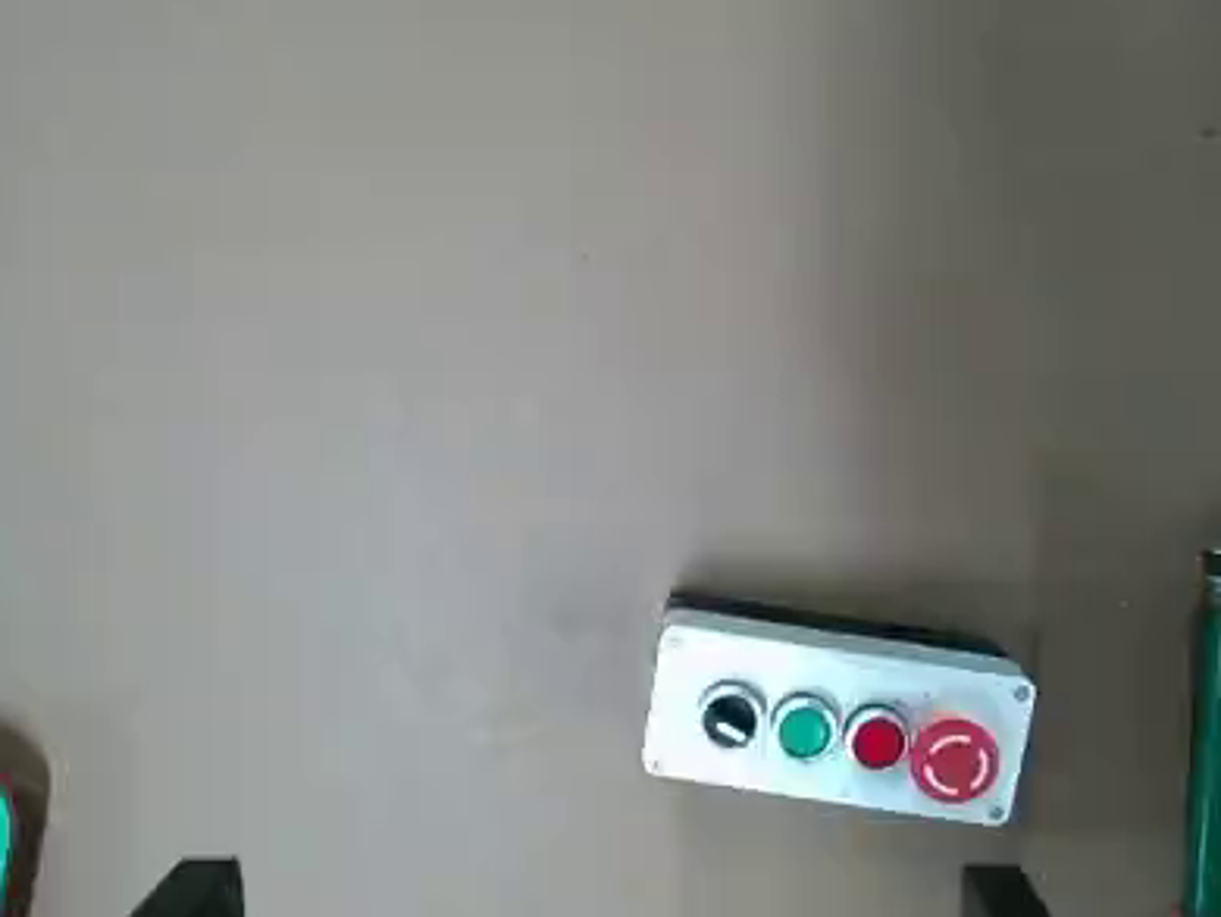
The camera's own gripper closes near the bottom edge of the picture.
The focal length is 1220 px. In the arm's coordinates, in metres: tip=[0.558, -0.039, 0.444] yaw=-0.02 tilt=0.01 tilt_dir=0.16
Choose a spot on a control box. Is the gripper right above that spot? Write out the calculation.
Control box: pixel (784, 705)
Where the gripper would land: (665, 479)
Error right in the picture ~ 0.053 m
Error up in the picture ~ -0.092 m
Picture right, in the arm's axes = (cos(yaw), sin(yaw)) = (cos(-0.02), sin(-0.02)) = (1.000, -0.020)
Picture up, in the arm's axes = (-sin(yaw), cos(yaw)) = (0.020, 1.000)
Move = error right * picture right + error up * picture up = 0.053 * (1.000, -0.020) + (-0.092) * (0.020, 1.000) = (0.051, -0.093) m
Goal = tip + move = (0.558, -0.039) + (0.051, -0.093) = (0.609, -0.132) m
Distance to move = sqrt(0.051**2 + (-0.093)**2) = 0.106 m
Lined up (within 0.02 m)? 0.106 >= 0.02, so no
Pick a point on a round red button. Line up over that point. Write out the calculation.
Round red button: pixel (953, 762)
Where the gripper would land: (665, 479)
Error right in the picture ~ 0.125 m
Error up in the picture ~ -0.114 m
Picture right, in the arm's axes = (cos(yaw), sin(yaw)) = (cos(-0.02), sin(-0.02)) = (1.000, -0.020)
Picture up, in the arm's axes = (-sin(yaw), cos(yaw)) = (0.020, 1.000)
Move = error right * picture right + error up * picture up = 0.125 * (1.000, -0.020) + (-0.114) * (0.020, 1.000) = (0.123, -0.117) m
Goal = tip + move = (0.558, -0.039) + (0.123, -0.117) = (0.681, -0.156) m
Distance to move = sqrt(0.123**2 + (-0.117)**2) = 0.170 m
Already lined up (within 0.02 m)? 0.170 >= 0.02, so no
